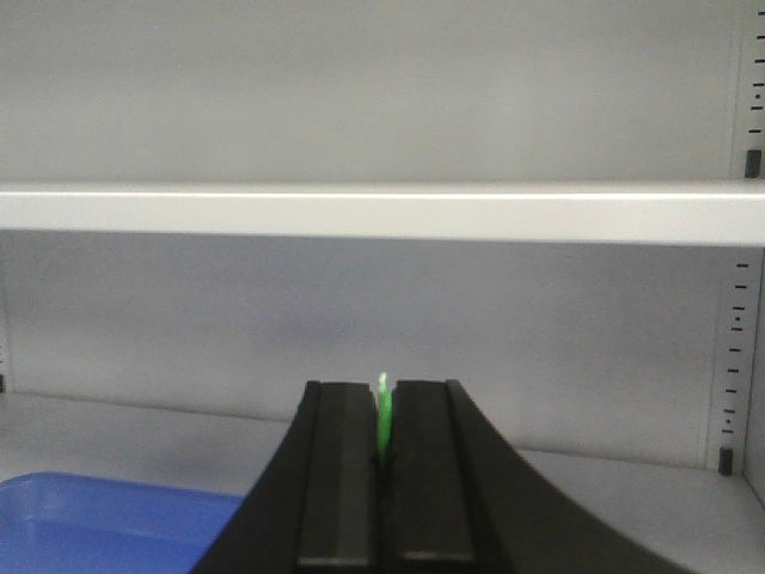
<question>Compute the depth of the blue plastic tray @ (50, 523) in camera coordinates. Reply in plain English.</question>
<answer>Looks like 482mm.</answer>
